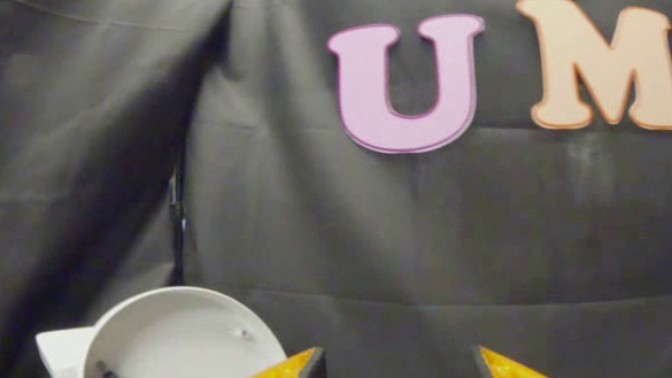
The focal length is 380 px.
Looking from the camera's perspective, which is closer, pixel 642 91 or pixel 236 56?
pixel 642 91

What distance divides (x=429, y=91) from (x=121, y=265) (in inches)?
27.35

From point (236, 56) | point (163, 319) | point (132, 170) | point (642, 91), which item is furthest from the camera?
point (236, 56)

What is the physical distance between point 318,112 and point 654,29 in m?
0.698

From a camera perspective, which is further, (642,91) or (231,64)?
(231,64)

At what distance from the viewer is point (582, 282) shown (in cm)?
53.7

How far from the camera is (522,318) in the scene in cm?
57.1

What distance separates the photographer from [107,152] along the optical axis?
583mm

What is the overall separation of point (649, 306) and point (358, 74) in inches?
30.01

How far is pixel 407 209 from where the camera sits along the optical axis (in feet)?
2.153

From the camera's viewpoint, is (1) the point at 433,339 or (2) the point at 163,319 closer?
(2) the point at 163,319

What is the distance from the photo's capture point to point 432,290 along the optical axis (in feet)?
2.069

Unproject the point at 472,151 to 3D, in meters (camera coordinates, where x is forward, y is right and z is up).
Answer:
(0.609, 0.230, 0.077)

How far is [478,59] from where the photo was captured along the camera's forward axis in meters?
0.591

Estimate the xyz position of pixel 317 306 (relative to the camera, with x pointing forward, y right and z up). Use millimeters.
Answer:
(695, -42, -256)

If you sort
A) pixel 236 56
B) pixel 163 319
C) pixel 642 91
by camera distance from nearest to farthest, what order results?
pixel 163 319 < pixel 642 91 < pixel 236 56

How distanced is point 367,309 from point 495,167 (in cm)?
37.7

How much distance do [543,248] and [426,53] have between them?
17.83 inches

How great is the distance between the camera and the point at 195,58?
2.389 feet

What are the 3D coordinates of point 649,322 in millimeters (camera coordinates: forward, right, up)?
(484, 579, -290)

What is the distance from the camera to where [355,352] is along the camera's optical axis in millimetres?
666

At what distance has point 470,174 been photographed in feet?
2.010

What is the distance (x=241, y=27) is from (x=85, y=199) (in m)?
0.536
